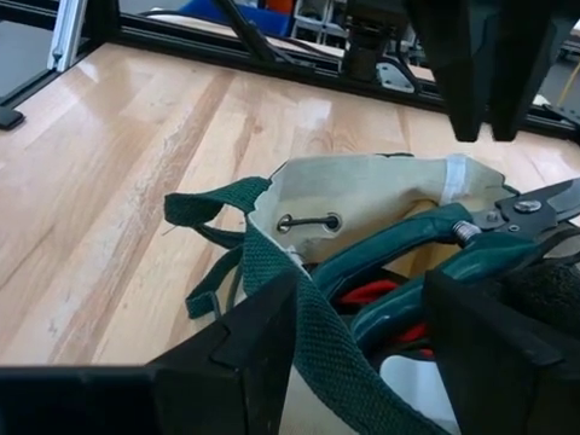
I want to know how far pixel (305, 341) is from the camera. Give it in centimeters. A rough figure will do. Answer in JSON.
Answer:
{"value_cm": 11}
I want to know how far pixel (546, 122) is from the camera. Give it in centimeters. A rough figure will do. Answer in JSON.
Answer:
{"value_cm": 57}
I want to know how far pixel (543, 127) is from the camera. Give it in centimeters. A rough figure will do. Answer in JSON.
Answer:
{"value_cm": 57}
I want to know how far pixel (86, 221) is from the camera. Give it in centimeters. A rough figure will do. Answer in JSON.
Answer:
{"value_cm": 31}
